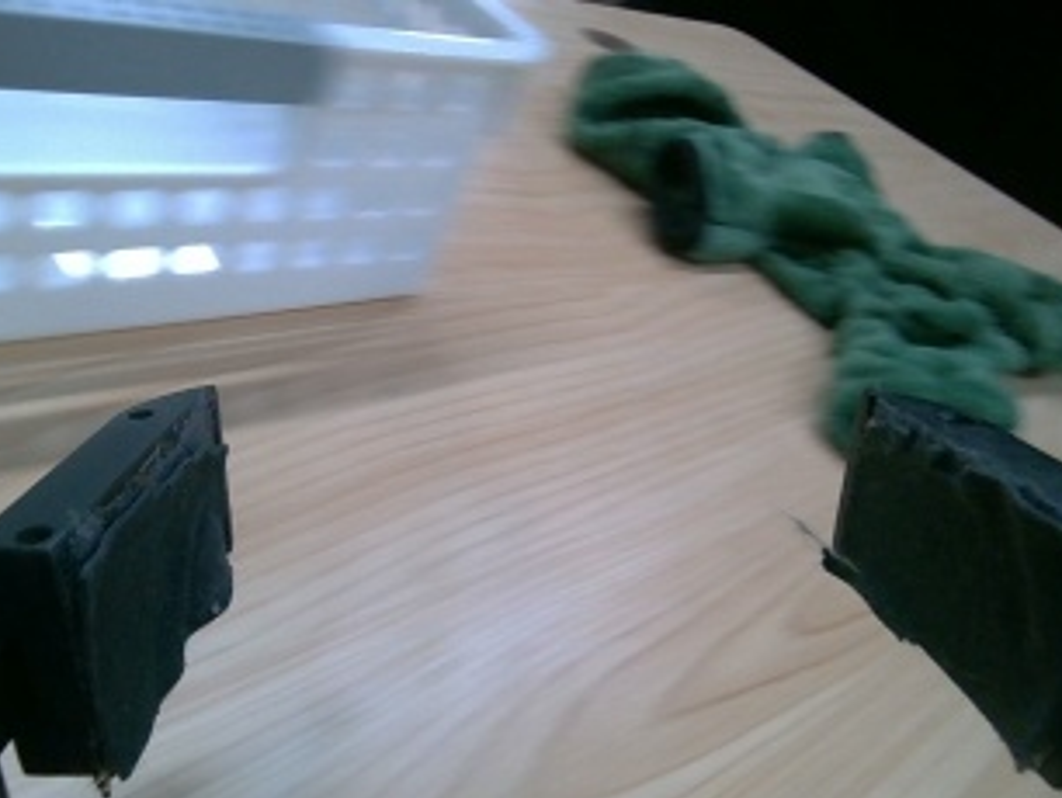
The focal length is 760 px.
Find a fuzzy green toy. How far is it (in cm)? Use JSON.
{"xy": [945, 317], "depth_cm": 29.9}
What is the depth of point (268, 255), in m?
0.195
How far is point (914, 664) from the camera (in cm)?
19.3
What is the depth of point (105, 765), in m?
0.068
